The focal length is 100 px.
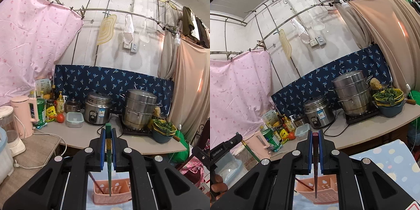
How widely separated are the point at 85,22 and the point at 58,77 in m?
0.802

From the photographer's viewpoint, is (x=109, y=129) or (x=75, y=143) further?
(x=75, y=143)

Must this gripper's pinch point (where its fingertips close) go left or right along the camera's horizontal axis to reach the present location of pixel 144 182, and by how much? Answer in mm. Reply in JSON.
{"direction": "right", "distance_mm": 18}

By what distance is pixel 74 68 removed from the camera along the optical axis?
39.95 inches

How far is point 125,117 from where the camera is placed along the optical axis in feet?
2.735

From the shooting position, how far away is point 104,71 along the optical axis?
3.334ft

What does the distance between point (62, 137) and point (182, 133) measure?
1.508 metres

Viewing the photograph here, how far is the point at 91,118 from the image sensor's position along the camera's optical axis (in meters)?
0.844

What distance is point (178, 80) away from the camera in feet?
2.907

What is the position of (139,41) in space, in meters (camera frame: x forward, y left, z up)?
(1.011, -0.423, 0.807)

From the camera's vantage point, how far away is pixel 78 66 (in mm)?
1004

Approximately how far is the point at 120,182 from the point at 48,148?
1.378 feet

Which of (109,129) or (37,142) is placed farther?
(37,142)

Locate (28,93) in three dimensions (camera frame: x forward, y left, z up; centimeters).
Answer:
(68.8, 67.6, 10.0)

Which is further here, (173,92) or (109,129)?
(173,92)

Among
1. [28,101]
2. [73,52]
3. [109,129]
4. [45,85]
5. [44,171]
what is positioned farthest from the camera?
[73,52]

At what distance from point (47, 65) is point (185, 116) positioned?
5.690 feet

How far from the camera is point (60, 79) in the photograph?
1066 mm

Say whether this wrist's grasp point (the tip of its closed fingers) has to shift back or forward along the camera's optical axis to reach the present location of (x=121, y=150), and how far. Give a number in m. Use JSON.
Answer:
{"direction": "back", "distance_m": 0.052}

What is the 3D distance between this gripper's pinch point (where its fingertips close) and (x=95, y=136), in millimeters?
628

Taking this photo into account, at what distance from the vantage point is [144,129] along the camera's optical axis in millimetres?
826

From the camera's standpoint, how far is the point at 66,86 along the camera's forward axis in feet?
3.616

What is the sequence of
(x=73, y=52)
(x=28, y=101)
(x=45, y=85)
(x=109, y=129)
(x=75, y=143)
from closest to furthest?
(x=109, y=129) < (x=28, y=101) < (x=75, y=143) < (x=45, y=85) < (x=73, y=52)

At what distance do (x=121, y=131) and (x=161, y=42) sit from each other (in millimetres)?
1266

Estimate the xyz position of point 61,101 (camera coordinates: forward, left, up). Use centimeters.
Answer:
(92.8, 43.4, 3.6)

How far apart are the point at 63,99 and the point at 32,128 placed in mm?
516

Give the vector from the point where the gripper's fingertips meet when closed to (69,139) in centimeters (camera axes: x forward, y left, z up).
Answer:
(50.0, 25.3, -20.2)
